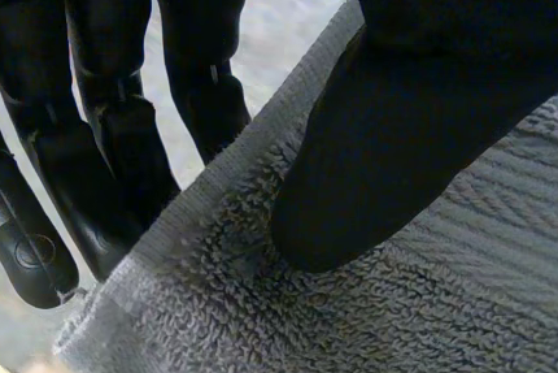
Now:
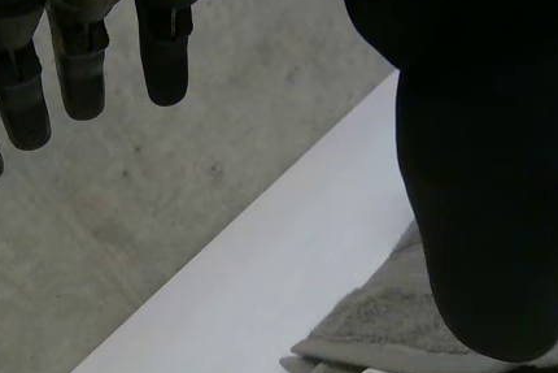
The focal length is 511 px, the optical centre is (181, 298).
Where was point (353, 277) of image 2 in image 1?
out of view
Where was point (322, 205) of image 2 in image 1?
out of view
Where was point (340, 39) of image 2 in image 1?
out of view
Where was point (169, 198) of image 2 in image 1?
out of view
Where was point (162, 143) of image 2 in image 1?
out of view
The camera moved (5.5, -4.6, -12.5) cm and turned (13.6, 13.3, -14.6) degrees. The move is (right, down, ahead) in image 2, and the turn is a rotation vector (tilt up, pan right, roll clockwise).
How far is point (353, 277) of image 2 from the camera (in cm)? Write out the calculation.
In image 1: out of view, so can't triangulate
Estimated depth ≈ 39.8 cm
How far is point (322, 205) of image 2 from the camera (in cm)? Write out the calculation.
In image 1: out of view, so can't triangulate
Estimated depth ≈ 56.4 cm
